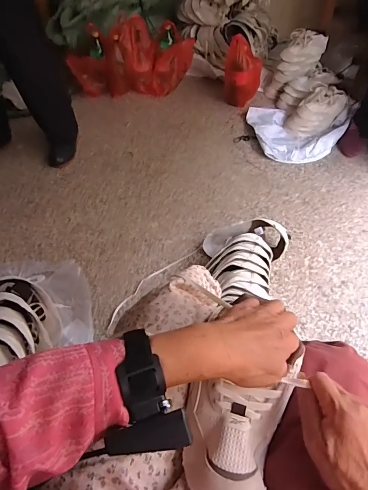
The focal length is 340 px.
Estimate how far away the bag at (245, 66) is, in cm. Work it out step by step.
Edges: (242, 34), (232, 105)
Physical size ≈ 31.0 cm
Size in pixels = sqrt((242 - 232)^2 + (105 - 34)^2) = 72 px
Depth = focal length * physical size / size in pixels = 340 * 31.0 / 72 = 146.4 cm
